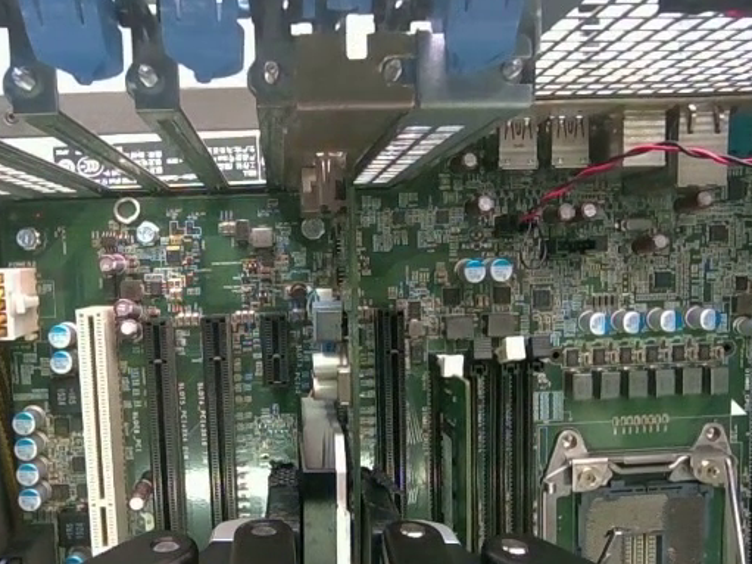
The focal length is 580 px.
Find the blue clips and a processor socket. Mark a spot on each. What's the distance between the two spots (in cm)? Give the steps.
Blue clips: at (200, 12), depth ≈ 8.2 cm
Processor socket: at (640, 498), depth ≈ 21.6 cm
Difference in the image plane ≈ 18.3 cm
Depth difference = 21.6 - 8.2 = 13.4 cm
Total distance = √(difference in the image plane² + depth difference²) = √(18.3² + 13.4²) = 22.7 cm
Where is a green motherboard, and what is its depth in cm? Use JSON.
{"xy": [537, 315], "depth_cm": 21.1}
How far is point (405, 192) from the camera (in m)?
0.206
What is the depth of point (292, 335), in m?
0.208
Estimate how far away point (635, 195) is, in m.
0.209
